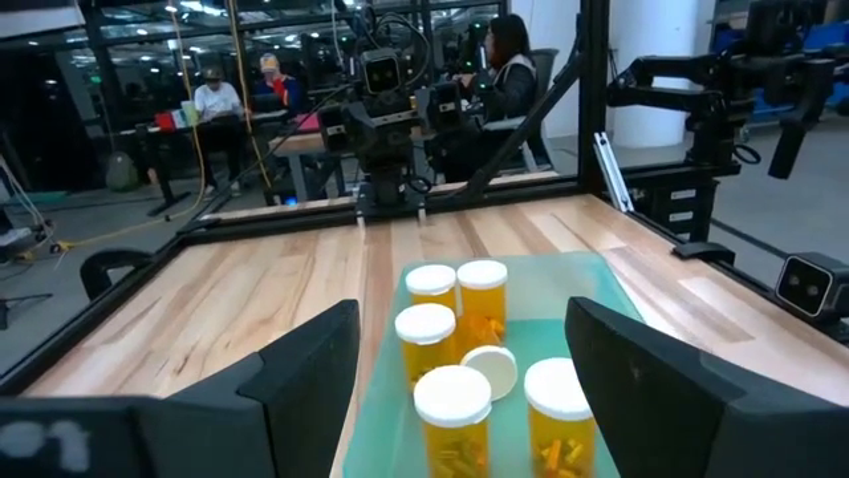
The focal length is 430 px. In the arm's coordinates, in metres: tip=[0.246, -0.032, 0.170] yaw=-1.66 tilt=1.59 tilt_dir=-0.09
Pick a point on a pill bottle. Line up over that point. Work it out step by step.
Pill bottle: at (453, 393)
Spot straight below the gripper: below the image
Gap right in the image: about -0.007 m
Gap up in the image: about 0.110 m
Image right, in the arm's axes = (cos(yaw), sin(yaw)) = (cos(-1.66), sin(-1.66)) = (-0.089, -0.996)
Image up, in the arm's axes = (-sin(yaw), cos(yaw)) = (0.996, -0.089)
Move = gap right * image right + gap up * image up = -0.007 * (-0.089, -0.996) + 0.110 * (0.996, -0.089) = (0.110, -0.003) m
Target = tip + move = (0.246, -0.032) + (0.110, -0.003) = (0.356, -0.035) m
Length of the move = sqrt(0.110^2 + (-0.003)^2) = 0.110 m
Lined up before the move (within 0.02 m)? 0.110 >= 0.02, so no
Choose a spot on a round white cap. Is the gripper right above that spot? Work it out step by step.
Round white cap: at (482, 274)
Spot straight below the gripper: below the image
Gap right in the image: about 0.027 m
Gap up in the image: about 0.264 m
Image right, in the arm's axes = (cos(yaw), sin(yaw)) = (cos(-1.66), sin(-1.66)) = (-0.089, -0.996)
Image up, in the arm's axes = (-sin(yaw), cos(yaw)) = (0.996, -0.089)
Move = gap right * image right + gap up * image up = 0.027 * (-0.089, -0.996) + 0.264 * (0.996, -0.089) = (0.261, -0.050) m
Target = tip + move = (0.246, -0.032) + (0.261, -0.050) = (0.507, -0.082) m
Length of the move = sqrt(0.261^2 + (-0.050)^2) = 0.266 m
Lined up (within 0.02 m)? 0.266 >= 0.02, so no
